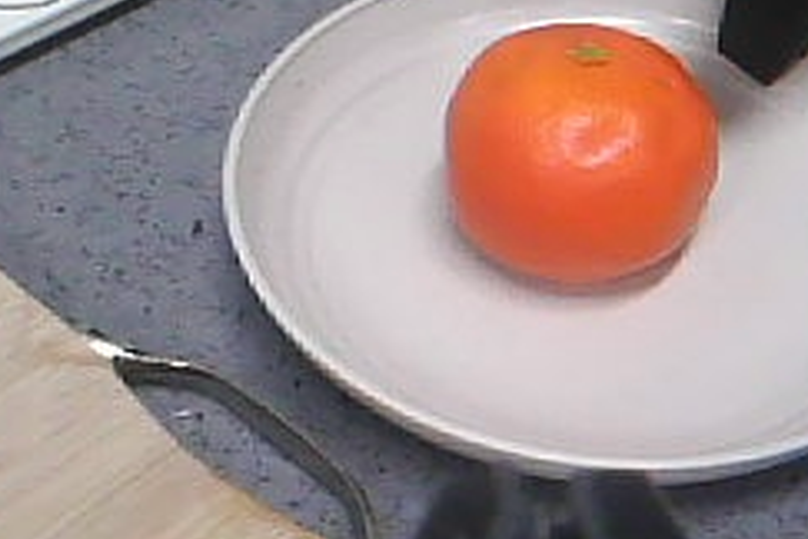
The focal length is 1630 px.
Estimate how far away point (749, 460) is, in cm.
36.9
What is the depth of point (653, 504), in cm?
11.6
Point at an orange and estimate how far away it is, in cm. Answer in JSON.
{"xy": [580, 128], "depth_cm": 40.4}
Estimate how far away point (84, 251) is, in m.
0.43
